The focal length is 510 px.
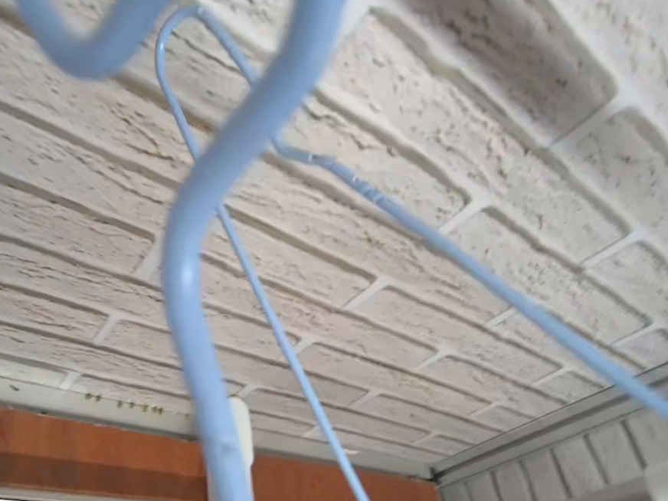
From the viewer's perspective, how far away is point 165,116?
0.940 ft

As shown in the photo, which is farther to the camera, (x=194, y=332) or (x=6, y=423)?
(x=6, y=423)

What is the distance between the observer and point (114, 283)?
14.57 inches

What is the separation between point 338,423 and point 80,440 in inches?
12.28

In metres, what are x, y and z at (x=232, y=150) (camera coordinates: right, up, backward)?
(-0.012, 0.010, -0.058)

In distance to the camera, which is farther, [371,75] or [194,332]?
[371,75]

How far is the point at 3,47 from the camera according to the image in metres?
0.24

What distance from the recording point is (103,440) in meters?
0.43

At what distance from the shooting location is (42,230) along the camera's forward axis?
1.060 feet

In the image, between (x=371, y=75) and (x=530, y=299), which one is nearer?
(x=371, y=75)

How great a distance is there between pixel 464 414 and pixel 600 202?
0.34 meters

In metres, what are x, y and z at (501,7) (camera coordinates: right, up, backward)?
(0.076, 0.106, -0.284)

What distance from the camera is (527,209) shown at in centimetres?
39.8

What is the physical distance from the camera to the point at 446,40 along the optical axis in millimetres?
289

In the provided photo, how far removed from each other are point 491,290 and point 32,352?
39.6 centimetres

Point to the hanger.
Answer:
[193, 272]

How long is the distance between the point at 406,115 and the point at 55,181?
0.21 meters

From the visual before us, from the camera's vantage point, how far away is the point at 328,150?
326 millimetres
